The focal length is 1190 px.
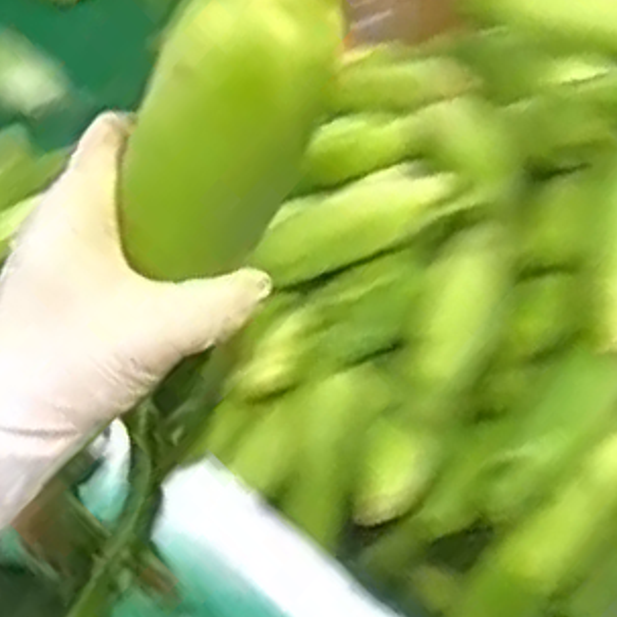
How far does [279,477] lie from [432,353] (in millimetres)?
178

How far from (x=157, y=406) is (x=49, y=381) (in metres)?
0.085

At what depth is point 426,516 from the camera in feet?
2.948

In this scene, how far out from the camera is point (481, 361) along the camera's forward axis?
3.079 ft

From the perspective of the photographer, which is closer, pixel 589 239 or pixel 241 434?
pixel 589 239

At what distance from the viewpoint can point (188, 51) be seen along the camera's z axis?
0.384m

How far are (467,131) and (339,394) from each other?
273 millimetres

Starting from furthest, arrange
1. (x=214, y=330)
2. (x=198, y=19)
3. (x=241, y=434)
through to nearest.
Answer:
(x=241, y=434) > (x=214, y=330) > (x=198, y=19)

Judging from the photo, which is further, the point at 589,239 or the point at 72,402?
the point at 589,239

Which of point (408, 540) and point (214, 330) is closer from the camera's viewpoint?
point (214, 330)

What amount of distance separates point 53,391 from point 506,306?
60.7 cm

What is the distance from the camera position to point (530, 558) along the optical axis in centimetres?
89.4

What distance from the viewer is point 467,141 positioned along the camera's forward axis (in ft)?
3.559

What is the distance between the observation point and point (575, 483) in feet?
2.944

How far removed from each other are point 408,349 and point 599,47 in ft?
0.976

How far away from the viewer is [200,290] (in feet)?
1.369

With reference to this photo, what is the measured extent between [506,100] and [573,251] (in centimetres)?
20.4

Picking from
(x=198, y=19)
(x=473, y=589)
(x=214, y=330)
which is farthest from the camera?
(x=473, y=589)

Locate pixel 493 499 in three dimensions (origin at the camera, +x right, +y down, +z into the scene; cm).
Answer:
(13.3, 13.7, 86.8)

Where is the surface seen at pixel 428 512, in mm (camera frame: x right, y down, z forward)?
(88, 150, 889)

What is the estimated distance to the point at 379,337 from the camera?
3.273 ft

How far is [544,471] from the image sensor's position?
0.880 metres

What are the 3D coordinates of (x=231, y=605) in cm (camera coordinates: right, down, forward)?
(-4.1, 15.6, 63.6)
